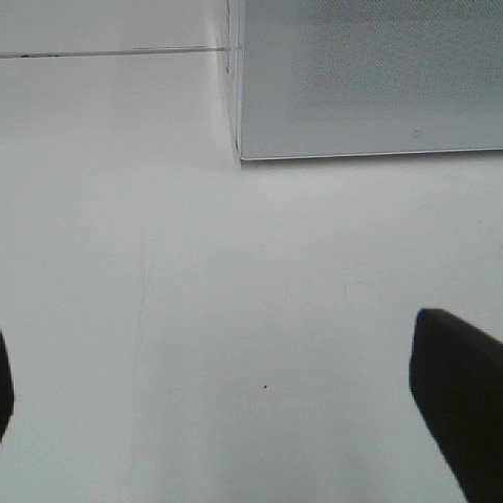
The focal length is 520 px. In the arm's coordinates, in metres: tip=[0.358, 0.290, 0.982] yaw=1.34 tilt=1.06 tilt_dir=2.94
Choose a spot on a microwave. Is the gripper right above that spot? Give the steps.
Microwave: pixel (331, 78)
Going straight down, the gripper lands: below the picture
Error right in the picture ≈ 0.099 m
Error up in the picture ≈ 0.344 m
Picture right, in the arm's axes = (cos(yaw), sin(yaw)) = (cos(1.34), sin(1.34)) = (0.229, 0.973)
Picture up, in the arm's axes = (-sin(yaw), cos(yaw)) = (-0.973, 0.229)
Move = error right × picture right + error up × picture up = 0.099 × (0.229, 0.973) + 0.344 × (-0.973, 0.229) = (-0.312, 0.175) m
Target = tip + move = (0.358, 0.290) + (-0.312, 0.175) = (0.046, 0.465) m
Distance to move = √((-0.312)² + 0.175²) = 0.358 m
Lined up (within 0.02 m)? 0.358 ≥ 0.02, so no
